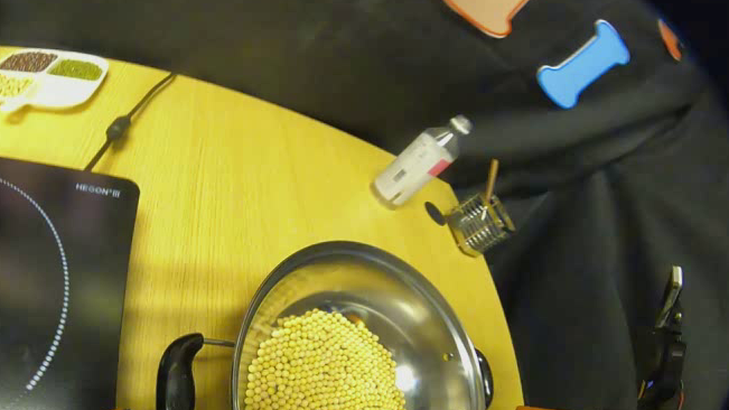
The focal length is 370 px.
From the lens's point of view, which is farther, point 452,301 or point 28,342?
point 452,301

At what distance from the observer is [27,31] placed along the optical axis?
0.300m

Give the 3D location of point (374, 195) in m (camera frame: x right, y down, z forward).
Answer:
(0.015, -0.016, 0.527)

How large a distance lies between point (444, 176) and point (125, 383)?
0.689 metres

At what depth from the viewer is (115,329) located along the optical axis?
0.153 meters

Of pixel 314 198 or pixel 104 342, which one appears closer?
pixel 104 342

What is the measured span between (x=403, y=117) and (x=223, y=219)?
41.0 cm

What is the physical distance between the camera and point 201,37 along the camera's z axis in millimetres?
427

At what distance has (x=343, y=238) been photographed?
415 millimetres

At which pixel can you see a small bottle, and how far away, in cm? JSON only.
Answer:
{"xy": [422, 160], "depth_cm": 47.5}

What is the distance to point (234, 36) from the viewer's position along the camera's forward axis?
43.9cm

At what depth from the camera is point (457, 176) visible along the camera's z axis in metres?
0.748

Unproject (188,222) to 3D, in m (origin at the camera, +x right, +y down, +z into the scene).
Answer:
(-0.155, 0.015, 0.289)

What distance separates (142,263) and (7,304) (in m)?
0.119

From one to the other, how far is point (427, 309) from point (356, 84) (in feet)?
1.299

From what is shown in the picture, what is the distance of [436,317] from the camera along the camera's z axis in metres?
0.327

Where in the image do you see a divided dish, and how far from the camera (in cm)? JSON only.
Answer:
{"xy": [41, 76], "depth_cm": 28.5}

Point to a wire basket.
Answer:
(479, 221)

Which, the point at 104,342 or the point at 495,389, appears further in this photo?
the point at 495,389

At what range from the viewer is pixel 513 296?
2.965ft
